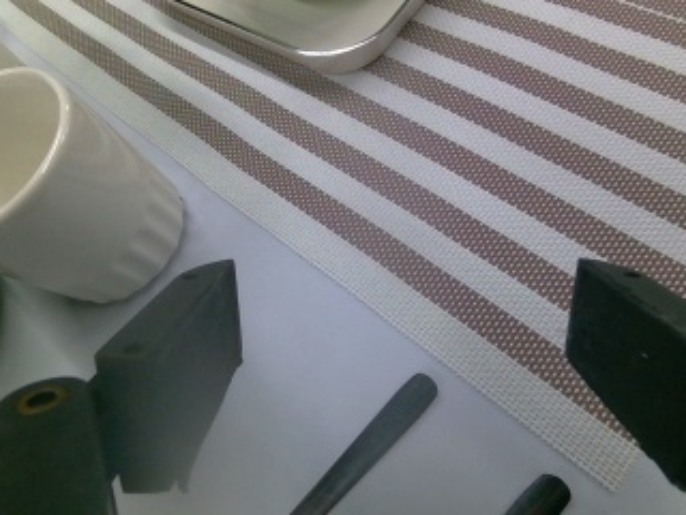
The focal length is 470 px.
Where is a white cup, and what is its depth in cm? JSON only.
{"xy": [43, 204], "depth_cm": 13.1}
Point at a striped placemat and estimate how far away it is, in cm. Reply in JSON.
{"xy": [562, 131], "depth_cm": 17.4}
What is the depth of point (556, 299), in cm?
15.2
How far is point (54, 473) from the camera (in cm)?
5.0
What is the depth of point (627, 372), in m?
0.081
